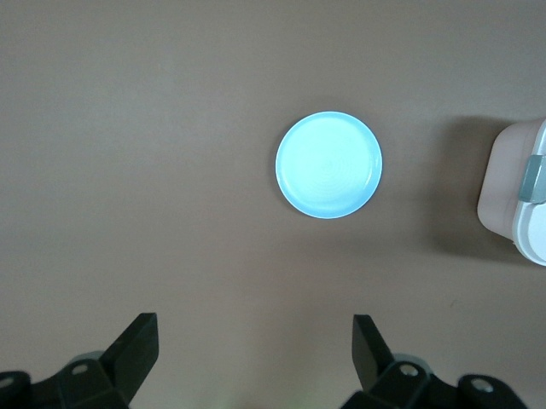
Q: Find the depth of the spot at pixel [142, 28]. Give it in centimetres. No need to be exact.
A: 55 centimetres
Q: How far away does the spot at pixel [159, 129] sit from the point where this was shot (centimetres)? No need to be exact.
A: 57 centimetres
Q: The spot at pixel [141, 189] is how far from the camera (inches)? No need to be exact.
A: 23 inches
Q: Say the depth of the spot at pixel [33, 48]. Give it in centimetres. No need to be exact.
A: 55 centimetres
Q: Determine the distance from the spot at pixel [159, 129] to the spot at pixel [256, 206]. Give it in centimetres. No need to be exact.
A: 22 centimetres
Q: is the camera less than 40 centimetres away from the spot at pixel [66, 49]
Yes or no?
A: no
